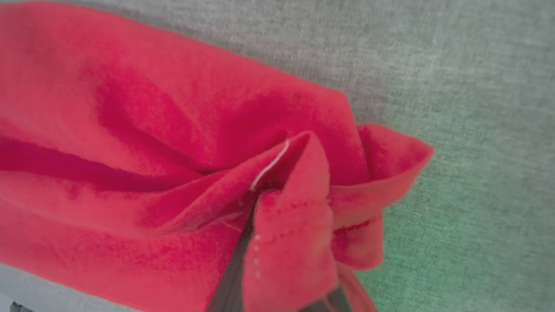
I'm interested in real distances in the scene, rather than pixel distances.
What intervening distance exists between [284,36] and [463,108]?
0.059 m

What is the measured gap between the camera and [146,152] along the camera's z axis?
9.2 centimetres

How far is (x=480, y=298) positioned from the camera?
86mm

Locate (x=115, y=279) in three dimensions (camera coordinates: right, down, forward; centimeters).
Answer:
(-7.3, 5.6, 11.3)

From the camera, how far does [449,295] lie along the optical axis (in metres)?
0.088

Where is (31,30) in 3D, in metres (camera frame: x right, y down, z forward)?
(-0.090, -0.046, 0.088)

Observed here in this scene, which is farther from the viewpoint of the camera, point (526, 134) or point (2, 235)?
point (2, 235)

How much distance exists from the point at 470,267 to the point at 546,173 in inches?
1.49

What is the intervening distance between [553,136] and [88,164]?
16.3 centimetres

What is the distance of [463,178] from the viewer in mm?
79

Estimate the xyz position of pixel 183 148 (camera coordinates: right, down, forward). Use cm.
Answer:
(-3.4, -0.3, 9.1)

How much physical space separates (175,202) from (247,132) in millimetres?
38

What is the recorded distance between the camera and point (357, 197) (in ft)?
0.246

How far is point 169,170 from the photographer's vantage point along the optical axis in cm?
9.2

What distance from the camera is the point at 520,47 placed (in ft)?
0.228

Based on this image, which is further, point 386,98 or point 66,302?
point 66,302

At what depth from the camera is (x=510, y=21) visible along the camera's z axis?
69 mm

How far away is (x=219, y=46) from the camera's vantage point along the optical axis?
0.279 ft

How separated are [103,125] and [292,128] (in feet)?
0.223

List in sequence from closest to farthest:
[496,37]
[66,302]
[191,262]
[496,37] → [191,262] → [66,302]

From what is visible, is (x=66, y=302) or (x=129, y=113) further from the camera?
(x=66, y=302)

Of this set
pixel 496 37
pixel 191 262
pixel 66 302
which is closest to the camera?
pixel 496 37

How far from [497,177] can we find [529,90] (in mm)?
27
